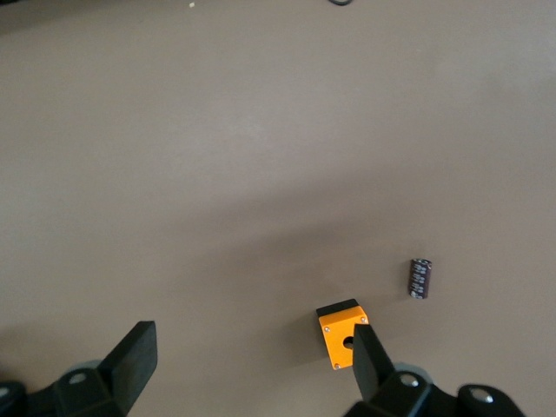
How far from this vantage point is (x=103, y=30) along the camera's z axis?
0.495 m

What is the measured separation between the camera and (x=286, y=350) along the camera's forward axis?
1.928ft

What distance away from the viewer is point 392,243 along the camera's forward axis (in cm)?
56.8

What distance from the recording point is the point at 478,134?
54.7 centimetres

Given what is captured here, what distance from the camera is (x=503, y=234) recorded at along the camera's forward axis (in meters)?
0.576

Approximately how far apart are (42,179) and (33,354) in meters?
0.299

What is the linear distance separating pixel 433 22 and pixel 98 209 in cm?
60.3

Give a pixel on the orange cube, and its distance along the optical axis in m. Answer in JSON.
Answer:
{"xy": [341, 334], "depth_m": 0.524}

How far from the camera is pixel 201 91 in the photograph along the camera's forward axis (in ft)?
1.690

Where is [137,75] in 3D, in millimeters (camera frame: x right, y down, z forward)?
(-216, -204, 506)

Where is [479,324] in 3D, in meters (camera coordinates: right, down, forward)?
(0.360, 0.206, 0.600)

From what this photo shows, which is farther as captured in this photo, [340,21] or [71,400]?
[340,21]

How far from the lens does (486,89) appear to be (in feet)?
1.762

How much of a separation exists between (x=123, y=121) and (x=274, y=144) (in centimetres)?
23.6

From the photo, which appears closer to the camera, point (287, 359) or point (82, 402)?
point (82, 402)

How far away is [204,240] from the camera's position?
21.63 inches

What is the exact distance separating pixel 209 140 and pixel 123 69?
0.541 ft
